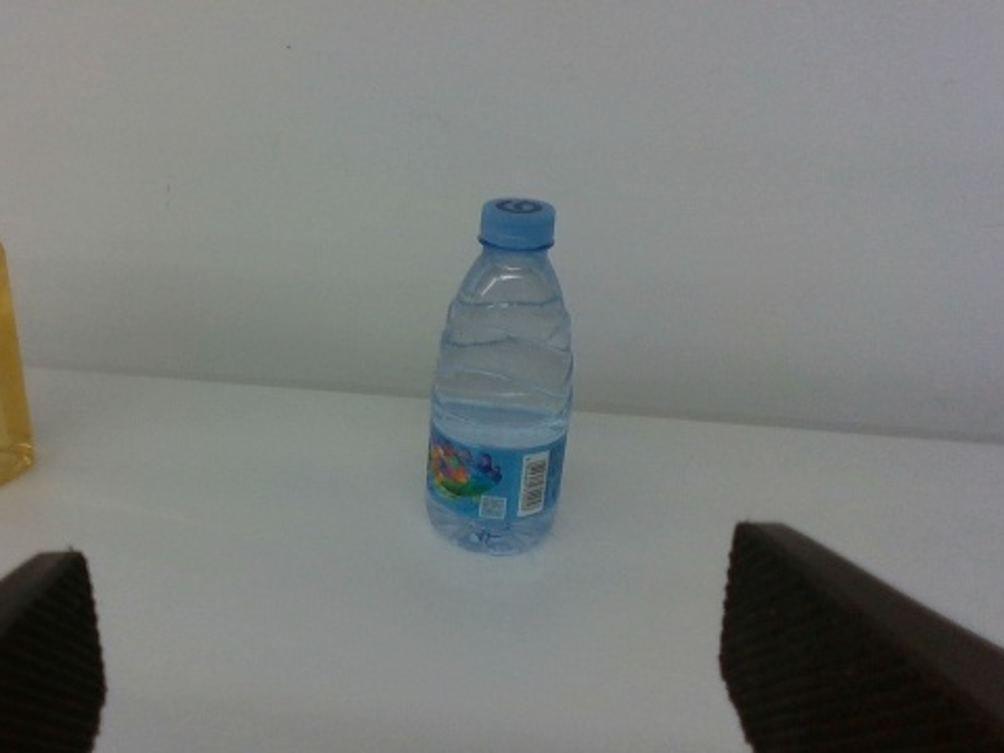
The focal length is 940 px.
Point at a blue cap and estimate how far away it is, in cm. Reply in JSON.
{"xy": [517, 224], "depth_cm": 42.5}
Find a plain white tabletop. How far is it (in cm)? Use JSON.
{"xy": [233, 565], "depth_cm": 45.0}
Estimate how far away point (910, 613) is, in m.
0.090
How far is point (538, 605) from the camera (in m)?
0.436
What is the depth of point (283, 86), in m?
0.603
